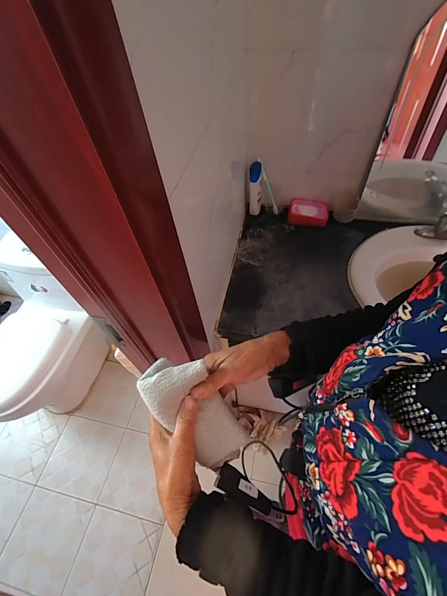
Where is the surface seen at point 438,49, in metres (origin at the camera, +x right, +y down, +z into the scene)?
(1.067, -1.231, 1.421)

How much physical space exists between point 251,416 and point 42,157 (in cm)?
127.6

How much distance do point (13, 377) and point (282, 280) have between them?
1.100m

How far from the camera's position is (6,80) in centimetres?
19.2

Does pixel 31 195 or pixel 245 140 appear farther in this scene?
pixel 245 140

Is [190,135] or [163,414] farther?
[190,135]

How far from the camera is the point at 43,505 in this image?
120.0cm

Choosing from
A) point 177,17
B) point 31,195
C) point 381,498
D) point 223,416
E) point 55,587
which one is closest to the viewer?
point 381,498

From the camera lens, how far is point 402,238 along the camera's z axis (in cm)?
85.9

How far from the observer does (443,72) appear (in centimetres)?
153.3

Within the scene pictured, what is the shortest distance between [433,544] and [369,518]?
4.9 cm

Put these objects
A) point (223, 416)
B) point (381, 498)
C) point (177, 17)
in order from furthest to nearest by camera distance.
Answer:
point (177, 17), point (223, 416), point (381, 498)

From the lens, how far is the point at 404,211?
0.917 metres

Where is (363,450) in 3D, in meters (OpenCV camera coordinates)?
(0.109, 0.119, 0.224)

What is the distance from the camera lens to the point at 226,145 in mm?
1306

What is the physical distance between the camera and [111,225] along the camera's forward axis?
286 millimetres

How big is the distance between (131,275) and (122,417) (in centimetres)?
122.9

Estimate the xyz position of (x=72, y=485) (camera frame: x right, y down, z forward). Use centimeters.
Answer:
(-65.1, 80.9, 123.4)

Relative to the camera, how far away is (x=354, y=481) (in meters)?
0.224

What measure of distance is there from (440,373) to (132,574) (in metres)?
1.373

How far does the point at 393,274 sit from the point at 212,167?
95.9 centimetres

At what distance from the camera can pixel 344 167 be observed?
0.883m

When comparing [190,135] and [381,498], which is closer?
[381,498]
